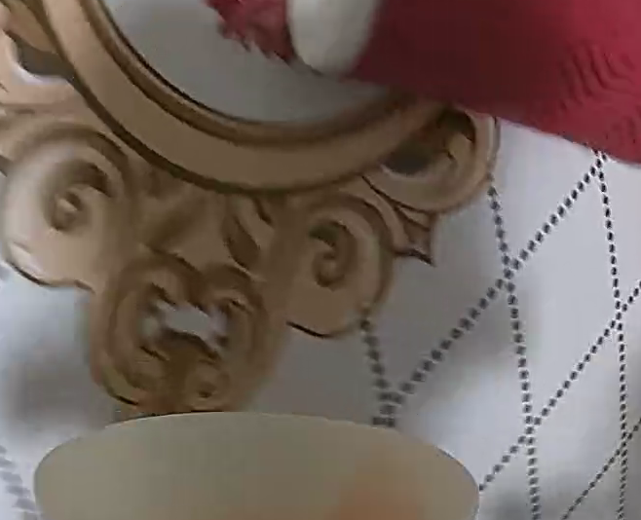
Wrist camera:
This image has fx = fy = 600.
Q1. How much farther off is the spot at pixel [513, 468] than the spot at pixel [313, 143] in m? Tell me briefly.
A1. About 0.054 m further away.

